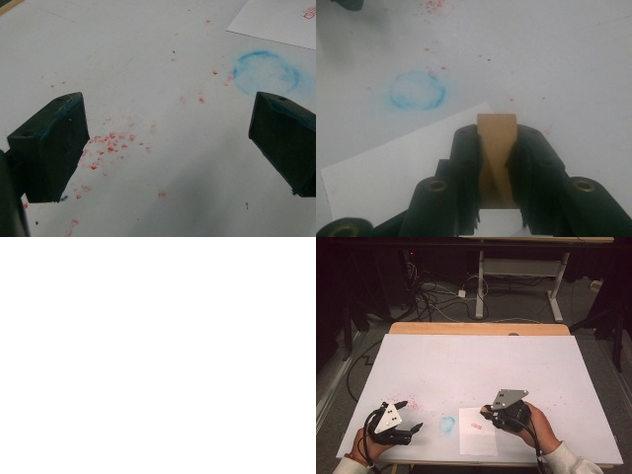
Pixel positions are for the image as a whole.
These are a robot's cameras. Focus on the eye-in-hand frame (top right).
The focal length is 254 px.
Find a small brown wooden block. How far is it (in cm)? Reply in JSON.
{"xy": [495, 146], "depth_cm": 9.7}
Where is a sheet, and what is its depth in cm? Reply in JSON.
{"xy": [399, 158], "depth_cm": 19.4}
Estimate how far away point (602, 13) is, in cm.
32.0
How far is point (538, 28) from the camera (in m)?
0.289
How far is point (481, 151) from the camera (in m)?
0.095
